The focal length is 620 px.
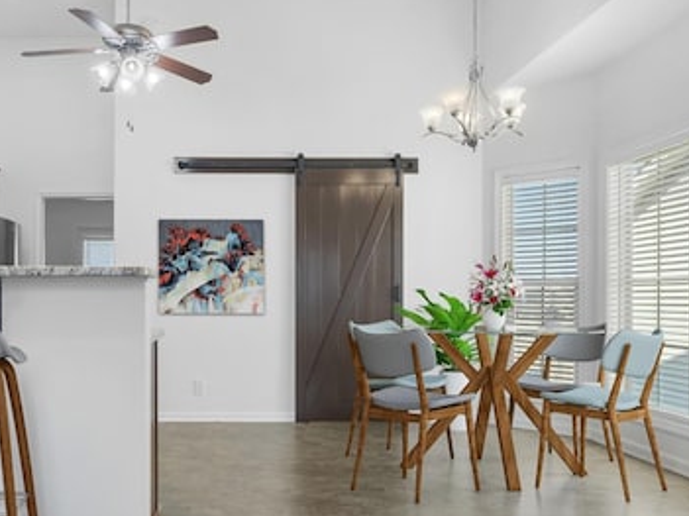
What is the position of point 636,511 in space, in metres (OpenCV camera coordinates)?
(1.37, 1.22, 3.21)

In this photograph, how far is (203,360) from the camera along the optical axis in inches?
198

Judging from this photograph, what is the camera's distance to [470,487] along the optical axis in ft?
11.4

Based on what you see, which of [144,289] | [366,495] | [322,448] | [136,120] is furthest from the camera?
[136,120]

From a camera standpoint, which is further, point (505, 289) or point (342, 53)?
point (342, 53)

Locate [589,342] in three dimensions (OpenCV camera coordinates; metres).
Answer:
(1.32, 0.47, 3.70)

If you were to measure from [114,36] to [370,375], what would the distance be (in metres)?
2.30

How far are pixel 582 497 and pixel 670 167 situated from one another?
2.15 m

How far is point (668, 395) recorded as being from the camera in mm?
4247

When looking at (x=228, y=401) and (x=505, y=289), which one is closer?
(x=505, y=289)

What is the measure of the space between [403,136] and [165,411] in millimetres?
3018

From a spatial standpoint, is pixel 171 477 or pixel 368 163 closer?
pixel 171 477

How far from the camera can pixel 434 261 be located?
5.35 m

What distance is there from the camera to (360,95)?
535 centimetres

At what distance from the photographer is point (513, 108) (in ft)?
13.6

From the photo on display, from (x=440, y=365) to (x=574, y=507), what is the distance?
1.85 metres

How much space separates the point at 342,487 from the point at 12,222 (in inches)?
145

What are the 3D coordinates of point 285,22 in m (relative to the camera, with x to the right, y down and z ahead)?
(-0.52, -1.97, 5.30)

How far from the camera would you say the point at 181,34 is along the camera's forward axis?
3.19 metres

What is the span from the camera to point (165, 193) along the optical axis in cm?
503

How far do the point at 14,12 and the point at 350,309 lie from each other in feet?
12.7

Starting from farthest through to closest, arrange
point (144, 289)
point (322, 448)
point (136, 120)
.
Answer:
point (136, 120) → point (322, 448) → point (144, 289)

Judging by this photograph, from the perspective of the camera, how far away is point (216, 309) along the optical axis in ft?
16.6
